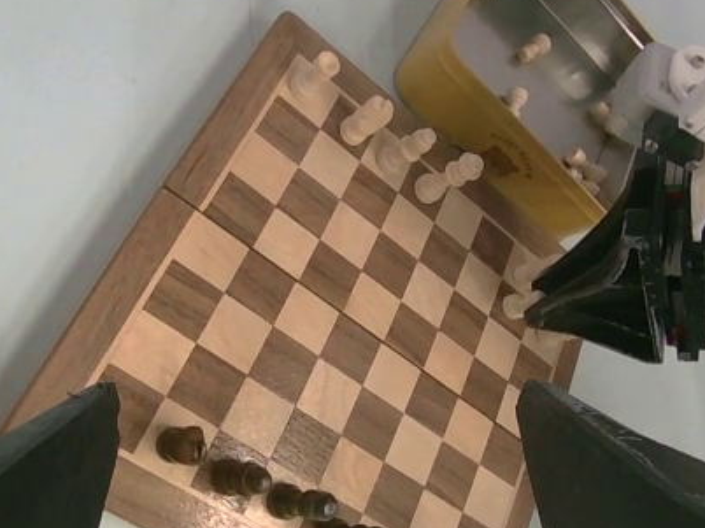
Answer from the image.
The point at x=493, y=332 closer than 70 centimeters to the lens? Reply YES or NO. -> YES.
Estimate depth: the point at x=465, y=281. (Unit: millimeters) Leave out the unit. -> 428
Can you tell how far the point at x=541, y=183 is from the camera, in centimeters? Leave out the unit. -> 47.4
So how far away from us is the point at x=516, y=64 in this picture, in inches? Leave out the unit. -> 21.1
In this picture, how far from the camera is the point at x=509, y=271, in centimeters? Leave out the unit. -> 45.2
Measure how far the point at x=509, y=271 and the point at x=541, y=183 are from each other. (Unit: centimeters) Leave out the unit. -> 6.8
